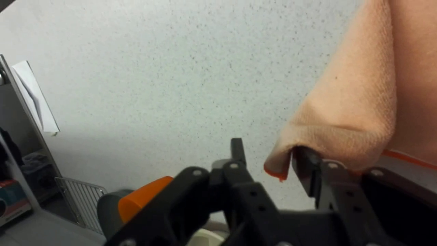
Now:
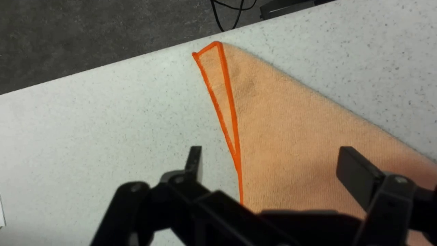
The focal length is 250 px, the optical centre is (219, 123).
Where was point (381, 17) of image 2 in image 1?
out of view
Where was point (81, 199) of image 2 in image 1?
[114, 96]
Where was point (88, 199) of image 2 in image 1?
[120, 94]
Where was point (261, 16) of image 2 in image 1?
out of view
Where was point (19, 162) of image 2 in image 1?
[53, 68]
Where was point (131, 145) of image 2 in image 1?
[150, 25]
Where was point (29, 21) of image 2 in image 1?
out of view
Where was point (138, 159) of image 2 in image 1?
[159, 41]
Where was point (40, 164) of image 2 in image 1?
[71, 66]
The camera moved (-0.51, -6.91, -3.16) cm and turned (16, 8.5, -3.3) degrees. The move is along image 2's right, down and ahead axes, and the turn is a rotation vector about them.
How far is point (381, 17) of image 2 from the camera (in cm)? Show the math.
Same point in image 1: out of view, so can't triangulate
Depth ≈ 21.2 cm
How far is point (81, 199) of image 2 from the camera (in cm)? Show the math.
Same point in image 1: (114, 96)
Lens distortion: small
Without the rotation = (114, 96) rotated by (-16, -8.5, 3.3) degrees = (66, 159)
Parallax in y = 159 − 199 = -40 px
Pixels from centre = 159 − 123 = 36 px
Depth = (focal length × move down − pixels from centre × move ahead) ÷ parallax = (250 × (-6.91) − 36 × (-3.16)) ÷ (-40) = (-1727.5 − (-113.76)) ÷ (-40) = -1613.74 ÷ (-40) = 40.3 cm
